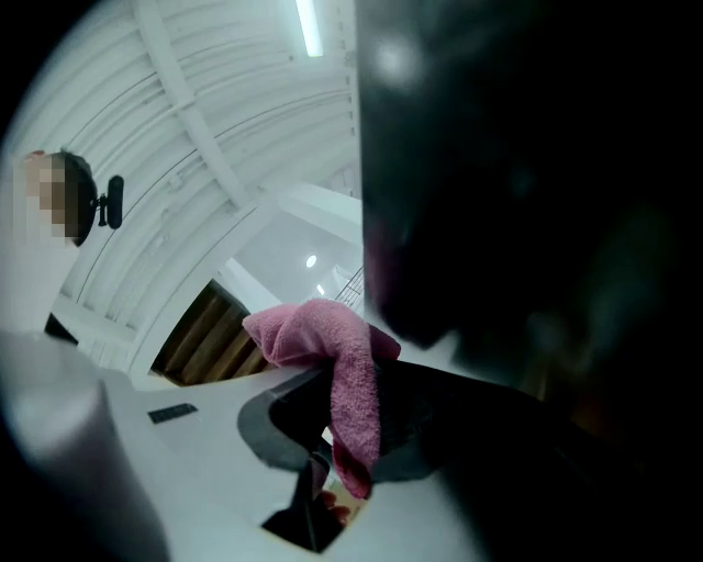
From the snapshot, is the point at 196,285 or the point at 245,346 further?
the point at 245,346

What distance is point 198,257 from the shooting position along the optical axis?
109.8 cm

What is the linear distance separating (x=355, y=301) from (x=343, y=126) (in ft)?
19.40

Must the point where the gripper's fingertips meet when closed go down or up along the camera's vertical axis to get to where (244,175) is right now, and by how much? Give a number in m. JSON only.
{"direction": "up", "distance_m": 1.010}

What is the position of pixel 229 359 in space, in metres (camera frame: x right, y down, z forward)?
(-1.371, 0.951, 1.549)

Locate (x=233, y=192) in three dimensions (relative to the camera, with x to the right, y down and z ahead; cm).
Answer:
(-96.8, -70.8, 114.7)

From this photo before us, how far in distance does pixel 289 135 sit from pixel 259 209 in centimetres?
87.4

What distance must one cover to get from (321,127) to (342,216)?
1.50 meters

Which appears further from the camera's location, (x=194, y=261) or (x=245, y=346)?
(x=245, y=346)

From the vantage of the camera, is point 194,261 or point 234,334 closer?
point 194,261

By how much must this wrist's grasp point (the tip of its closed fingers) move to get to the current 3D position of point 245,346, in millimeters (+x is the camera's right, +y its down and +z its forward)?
(-1173, 745, 1539)

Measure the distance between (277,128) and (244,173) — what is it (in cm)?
55.8

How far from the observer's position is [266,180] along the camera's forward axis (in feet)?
4.84

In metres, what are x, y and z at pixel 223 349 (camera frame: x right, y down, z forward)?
(-1.457, 0.851, 1.578)

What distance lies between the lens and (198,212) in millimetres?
1105

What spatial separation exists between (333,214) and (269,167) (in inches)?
40.51

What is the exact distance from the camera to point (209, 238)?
3.823 ft

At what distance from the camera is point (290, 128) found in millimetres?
1329

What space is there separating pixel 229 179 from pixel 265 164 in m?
0.48

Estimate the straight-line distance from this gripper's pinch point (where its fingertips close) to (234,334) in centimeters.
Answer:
210.0

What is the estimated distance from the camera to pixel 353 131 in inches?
77.29

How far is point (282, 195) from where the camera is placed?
133.9cm

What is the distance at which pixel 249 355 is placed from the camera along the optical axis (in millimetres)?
1760

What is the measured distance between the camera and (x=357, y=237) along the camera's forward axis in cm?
115.6
